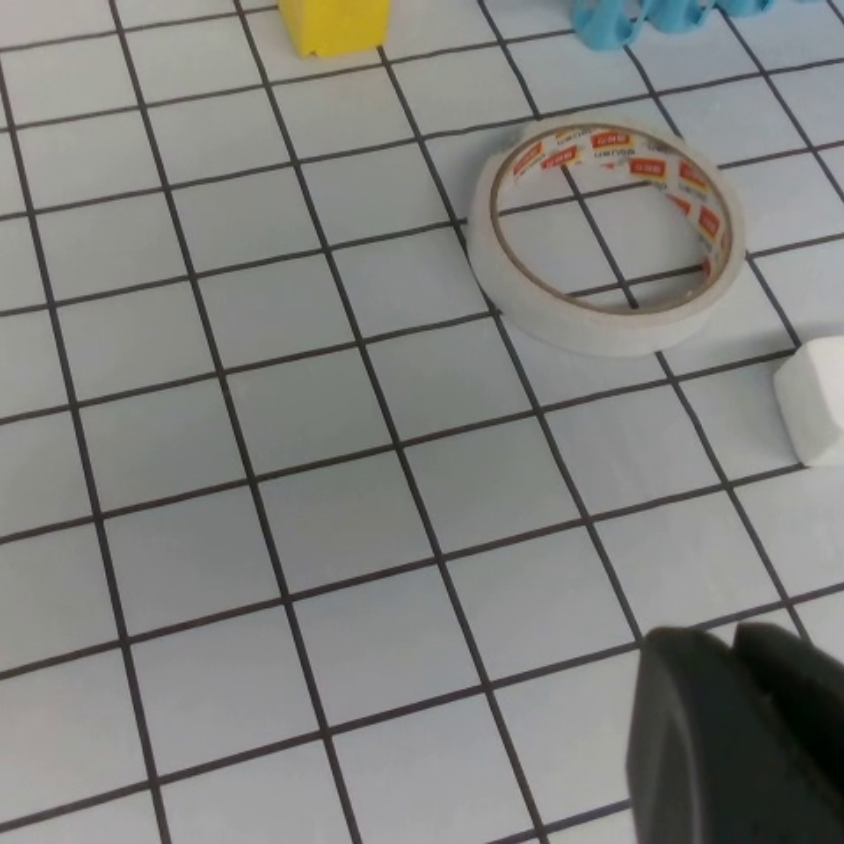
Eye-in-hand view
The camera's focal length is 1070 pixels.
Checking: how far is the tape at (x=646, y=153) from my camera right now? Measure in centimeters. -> 41.1 centimeters, roughly.
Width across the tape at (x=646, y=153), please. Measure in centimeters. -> About 9.6 centimeters.
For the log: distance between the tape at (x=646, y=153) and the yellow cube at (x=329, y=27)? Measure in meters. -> Straight line: 0.136 meters.
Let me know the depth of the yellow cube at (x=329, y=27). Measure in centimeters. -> It's about 43.7 centimeters away.
